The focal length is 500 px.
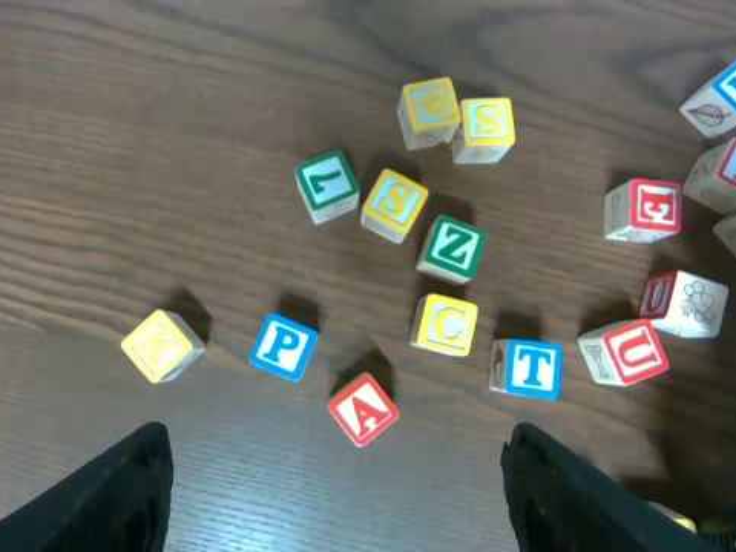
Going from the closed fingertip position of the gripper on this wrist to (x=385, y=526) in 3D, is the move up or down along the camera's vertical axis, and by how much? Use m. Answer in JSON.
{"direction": "down", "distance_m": 0.113}

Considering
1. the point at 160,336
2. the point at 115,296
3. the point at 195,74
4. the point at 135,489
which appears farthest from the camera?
the point at 195,74

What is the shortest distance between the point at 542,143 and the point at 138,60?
27.8 cm

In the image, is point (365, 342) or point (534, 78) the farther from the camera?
point (534, 78)

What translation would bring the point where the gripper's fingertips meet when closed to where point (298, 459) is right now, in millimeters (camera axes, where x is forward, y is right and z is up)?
(200, -34, -76)

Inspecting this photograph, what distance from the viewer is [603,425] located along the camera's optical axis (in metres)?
0.311

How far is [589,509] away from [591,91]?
1.119 feet

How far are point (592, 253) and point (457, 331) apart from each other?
0.113 metres

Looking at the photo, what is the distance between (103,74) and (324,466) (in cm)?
29.6

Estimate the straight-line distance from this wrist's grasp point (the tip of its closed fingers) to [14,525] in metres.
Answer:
0.052

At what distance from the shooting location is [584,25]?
0.354 meters

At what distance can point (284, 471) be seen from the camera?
29.3cm

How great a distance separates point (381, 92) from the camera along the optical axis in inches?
13.22

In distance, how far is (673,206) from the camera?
0.303 m

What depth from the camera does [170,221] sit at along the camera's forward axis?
0.312 meters

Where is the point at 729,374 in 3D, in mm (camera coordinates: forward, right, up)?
(321, 222, -61)

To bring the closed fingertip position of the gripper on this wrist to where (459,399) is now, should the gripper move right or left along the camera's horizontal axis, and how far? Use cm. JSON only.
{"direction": "right", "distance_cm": 6.2}

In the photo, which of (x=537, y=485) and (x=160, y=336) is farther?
(x=160, y=336)

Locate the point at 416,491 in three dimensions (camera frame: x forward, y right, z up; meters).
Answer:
(0.297, 0.028, -0.128)

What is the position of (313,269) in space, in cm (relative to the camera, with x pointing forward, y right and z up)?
(31.3, -3.5, 0.4)

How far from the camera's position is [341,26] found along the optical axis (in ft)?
1.121

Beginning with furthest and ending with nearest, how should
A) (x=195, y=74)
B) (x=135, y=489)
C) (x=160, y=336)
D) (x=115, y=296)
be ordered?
(x=195, y=74)
(x=115, y=296)
(x=160, y=336)
(x=135, y=489)

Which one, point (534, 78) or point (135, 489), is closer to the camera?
point (135, 489)

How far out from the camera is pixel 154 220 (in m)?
0.311

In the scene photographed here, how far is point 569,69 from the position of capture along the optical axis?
34.8cm

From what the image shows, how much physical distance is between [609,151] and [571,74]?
5.9cm

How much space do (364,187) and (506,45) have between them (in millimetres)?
143
